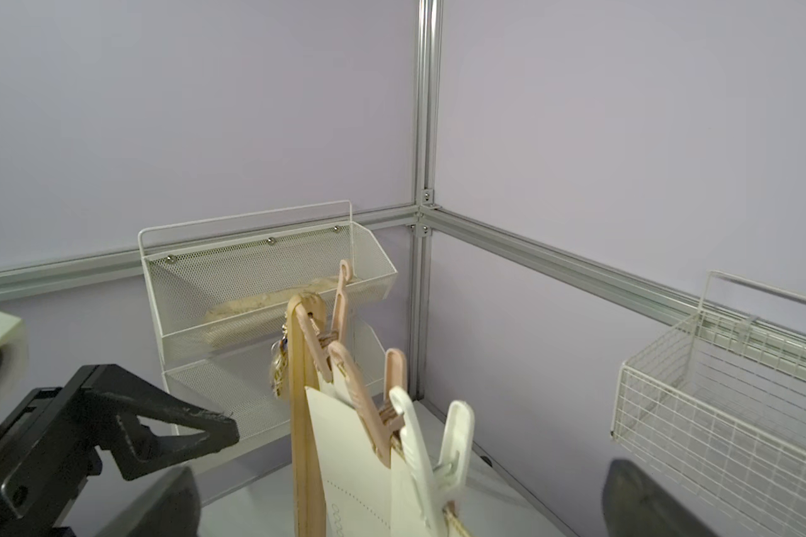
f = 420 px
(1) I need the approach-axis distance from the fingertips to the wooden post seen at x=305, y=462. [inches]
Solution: 7 inches.
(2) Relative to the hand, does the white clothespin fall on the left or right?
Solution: Right.
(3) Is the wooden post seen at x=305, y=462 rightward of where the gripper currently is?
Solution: No.
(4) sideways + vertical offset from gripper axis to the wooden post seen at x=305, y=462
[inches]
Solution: Left 3 inches, then down 9 inches.
